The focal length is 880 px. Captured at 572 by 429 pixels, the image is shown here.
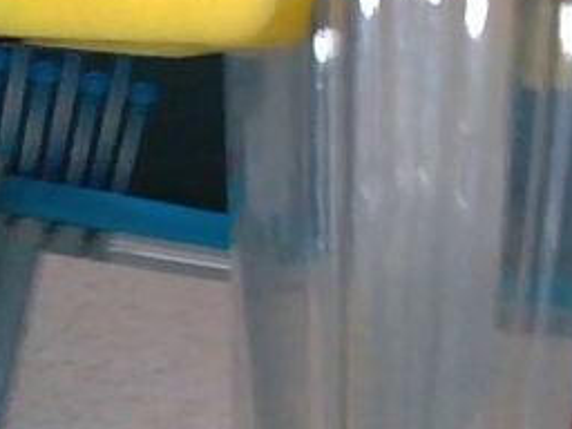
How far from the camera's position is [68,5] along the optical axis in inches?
2.73

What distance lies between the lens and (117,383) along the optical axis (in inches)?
22.41

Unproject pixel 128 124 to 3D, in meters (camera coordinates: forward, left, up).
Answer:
(0.714, 0.124, 0.073)

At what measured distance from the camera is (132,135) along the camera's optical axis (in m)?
0.72

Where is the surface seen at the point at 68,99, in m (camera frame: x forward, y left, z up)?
(0.697, 0.167, 0.090)

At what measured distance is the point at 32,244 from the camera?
0.67 metres

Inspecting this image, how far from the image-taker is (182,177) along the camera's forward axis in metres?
0.75

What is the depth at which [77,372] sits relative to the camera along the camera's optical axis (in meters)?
0.57

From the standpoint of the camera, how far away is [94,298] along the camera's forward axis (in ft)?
2.05

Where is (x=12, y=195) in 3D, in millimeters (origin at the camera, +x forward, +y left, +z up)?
(716, 213, 16)

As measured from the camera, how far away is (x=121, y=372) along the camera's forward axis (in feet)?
1.89

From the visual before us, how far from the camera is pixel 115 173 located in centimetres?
74.0
